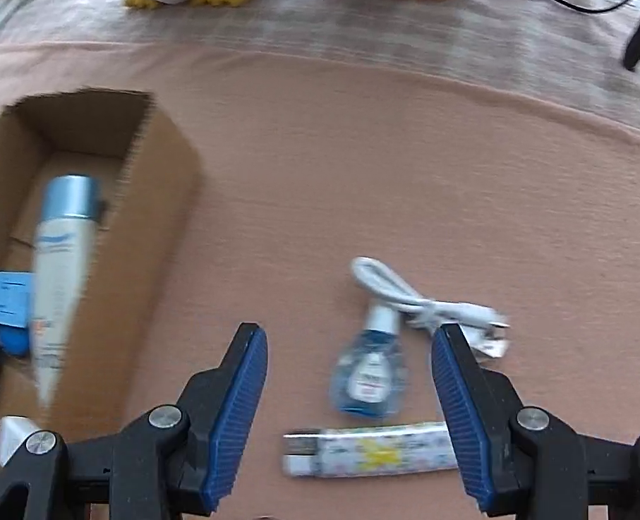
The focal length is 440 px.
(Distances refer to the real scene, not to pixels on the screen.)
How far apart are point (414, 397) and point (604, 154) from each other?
0.171 m

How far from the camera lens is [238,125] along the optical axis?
0.870ft

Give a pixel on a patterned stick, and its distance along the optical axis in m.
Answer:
[367,452], 0.177 m

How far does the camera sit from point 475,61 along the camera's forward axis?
24.9 centimetres

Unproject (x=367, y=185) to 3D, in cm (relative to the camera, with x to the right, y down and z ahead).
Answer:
(2.5, -4.0, 23.2)

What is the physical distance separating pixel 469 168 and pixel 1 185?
32.3 centimetres

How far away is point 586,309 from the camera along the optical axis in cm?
18.4

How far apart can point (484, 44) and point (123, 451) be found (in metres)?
0.295

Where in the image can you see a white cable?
[426, 307]

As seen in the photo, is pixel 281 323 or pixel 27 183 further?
pixel 27 183

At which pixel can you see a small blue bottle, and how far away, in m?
[369, 372], 0.183 m

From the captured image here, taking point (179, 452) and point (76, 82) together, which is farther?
point (76, 82)

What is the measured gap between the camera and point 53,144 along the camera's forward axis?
29.0 centimetres

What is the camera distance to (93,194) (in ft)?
0.779

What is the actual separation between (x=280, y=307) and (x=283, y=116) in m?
0.120

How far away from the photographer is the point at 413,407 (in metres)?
0.189

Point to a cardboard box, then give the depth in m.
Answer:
[165, 183], 0.218 m

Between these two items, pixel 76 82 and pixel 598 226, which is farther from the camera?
pixel 76 82

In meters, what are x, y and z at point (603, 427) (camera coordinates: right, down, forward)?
(0.131, 0.083, 0.163)

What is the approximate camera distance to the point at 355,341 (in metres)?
0.196

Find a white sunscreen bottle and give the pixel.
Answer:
(60, 276)

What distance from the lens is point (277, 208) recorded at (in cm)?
23.9

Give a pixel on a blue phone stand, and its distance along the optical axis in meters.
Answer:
(3,298), 0.237 meters
